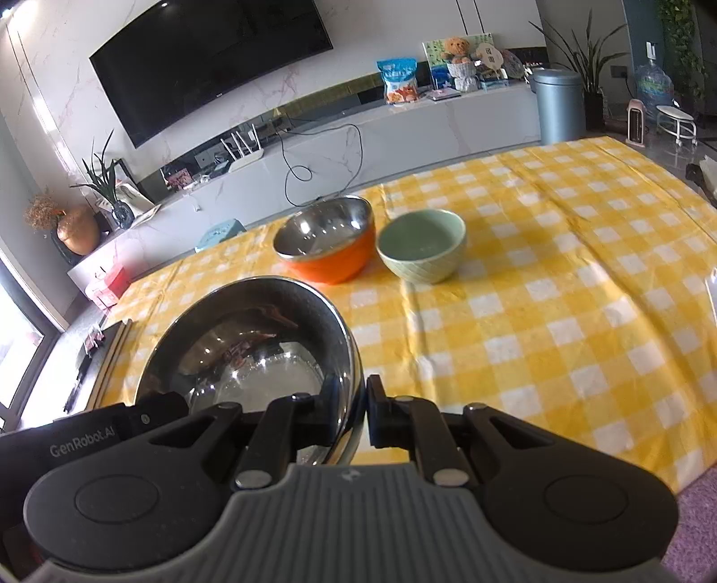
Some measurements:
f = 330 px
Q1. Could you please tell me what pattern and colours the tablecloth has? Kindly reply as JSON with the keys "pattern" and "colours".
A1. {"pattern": "checked", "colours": ["yellow", "white"]}

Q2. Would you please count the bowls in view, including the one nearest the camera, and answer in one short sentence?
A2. There are three bowls in view.

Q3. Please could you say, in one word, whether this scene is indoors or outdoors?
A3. Indoors

Q4. Find the depth of the steel bowl at (251,350). Report lengths in mm.
A4. In camera coordinates, the steel bowl at (251,350) has a depth of 180 mm.

